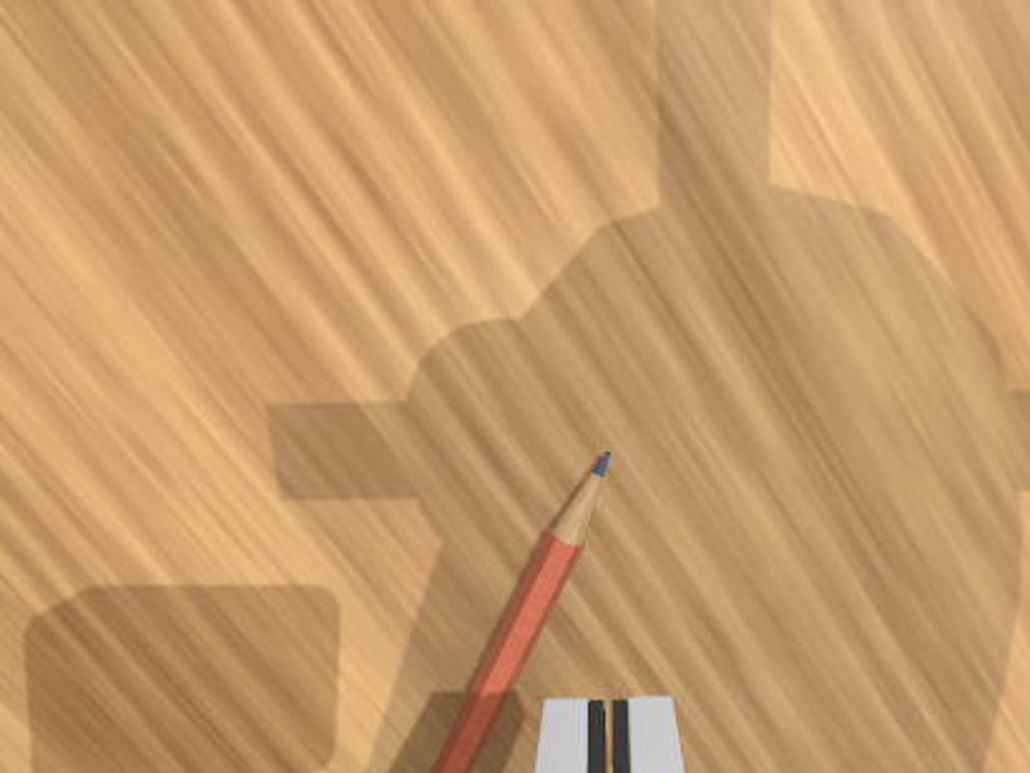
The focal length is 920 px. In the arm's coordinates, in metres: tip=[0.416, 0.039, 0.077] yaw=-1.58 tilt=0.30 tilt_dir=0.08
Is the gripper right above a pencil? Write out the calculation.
Pencil: at (491, 688)
Spot straight below the gripper: (617, 536)
Error right in the picture ≈ -0.028 m
Error up in the picture ≈ -0.031 m
Picture right, in the arm's axes = (cos(yaw), sin(yaw)) = (cos(-1.58), sin(-1.58)) = (-0.009, -1.000)
Picture up, in the arm's axes = (-sin(yaw), cos(yaw)) = (1.000, -0.009)
Move = error right · picture right + error up · picture up = -0.028 · (-0.009, -1.000) + (-0.031) · (1.000, -0.009) = (-0.031, 0.028) m
Target = tip + move = (0.416, 0.039) + (-0.031, 0.028) = (0.385, 0.067) m
Distance to move = √((-0.031)² + 0.028²) = 0.042 m
Lined up (within 0.02 m)? 0.042 ≥ 0.02, so no
